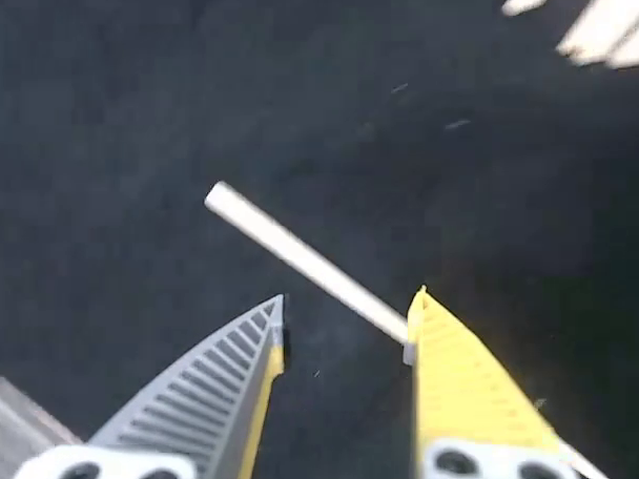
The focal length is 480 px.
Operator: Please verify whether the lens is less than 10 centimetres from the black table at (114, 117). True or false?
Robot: false
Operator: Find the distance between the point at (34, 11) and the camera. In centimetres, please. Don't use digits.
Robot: seventeen centimetres
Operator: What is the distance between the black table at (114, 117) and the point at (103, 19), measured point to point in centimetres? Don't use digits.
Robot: three centimetres
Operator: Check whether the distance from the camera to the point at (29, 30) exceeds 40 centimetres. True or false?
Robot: false
